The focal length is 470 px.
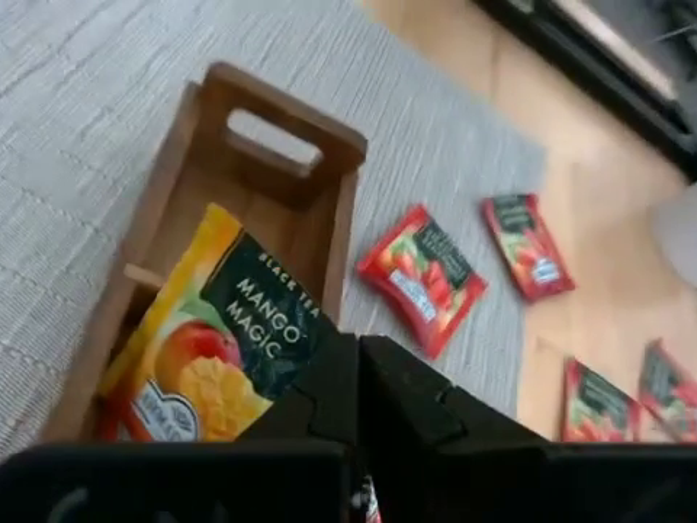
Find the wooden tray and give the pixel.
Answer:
(278, 138)

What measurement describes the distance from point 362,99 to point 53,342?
230mm

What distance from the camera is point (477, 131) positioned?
14.33 inches

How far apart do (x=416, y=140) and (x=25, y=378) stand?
0.849ft

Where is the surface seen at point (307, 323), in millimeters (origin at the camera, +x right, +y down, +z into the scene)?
(-12, 17, 129)

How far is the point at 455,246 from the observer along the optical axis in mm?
295

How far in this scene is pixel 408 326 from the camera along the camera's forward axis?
252 millimetres

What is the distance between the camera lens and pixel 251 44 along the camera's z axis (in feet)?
0.887

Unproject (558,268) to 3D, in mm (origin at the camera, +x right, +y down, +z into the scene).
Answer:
(146, 5, 341)

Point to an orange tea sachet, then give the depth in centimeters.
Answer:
[212, 356], 12.8 centimeters

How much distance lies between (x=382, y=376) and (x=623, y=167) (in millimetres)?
493

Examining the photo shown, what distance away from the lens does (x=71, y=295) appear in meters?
0.168

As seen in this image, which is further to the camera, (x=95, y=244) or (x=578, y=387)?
(x=578, y=387)

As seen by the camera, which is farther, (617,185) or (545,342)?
(617,185)

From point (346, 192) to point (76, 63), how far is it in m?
0.138

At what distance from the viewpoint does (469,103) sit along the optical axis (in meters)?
0.373

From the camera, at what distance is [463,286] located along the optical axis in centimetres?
28.4

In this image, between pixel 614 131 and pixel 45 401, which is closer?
pixel 45 401

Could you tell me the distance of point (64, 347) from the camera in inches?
6.31
